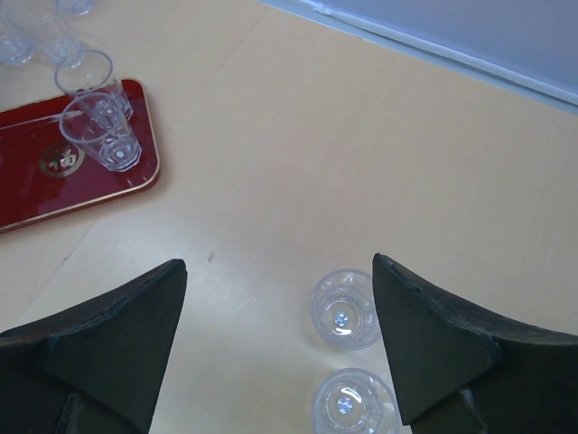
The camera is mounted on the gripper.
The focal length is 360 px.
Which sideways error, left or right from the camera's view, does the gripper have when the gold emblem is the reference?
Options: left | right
right
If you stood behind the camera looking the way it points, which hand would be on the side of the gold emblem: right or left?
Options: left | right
left
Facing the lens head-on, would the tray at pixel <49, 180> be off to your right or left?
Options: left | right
right
